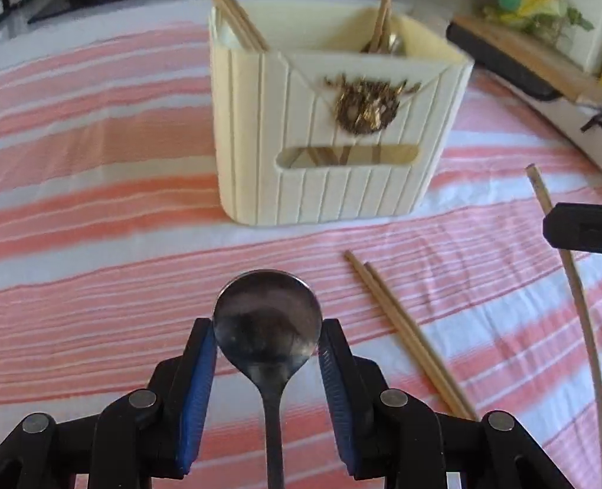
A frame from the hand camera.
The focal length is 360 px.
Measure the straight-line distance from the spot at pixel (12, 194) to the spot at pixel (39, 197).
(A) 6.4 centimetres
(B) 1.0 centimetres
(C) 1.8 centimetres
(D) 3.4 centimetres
D
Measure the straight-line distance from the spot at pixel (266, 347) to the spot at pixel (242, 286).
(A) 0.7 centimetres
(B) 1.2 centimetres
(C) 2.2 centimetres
C
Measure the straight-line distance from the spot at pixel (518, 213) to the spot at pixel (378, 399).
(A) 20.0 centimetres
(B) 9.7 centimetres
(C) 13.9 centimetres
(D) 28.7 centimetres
D
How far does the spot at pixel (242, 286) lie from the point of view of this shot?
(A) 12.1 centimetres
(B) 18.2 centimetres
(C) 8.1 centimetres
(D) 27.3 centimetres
A
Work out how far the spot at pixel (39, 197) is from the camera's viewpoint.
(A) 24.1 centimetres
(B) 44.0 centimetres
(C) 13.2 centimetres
A
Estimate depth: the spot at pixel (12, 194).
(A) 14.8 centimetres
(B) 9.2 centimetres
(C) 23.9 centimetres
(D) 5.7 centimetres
C
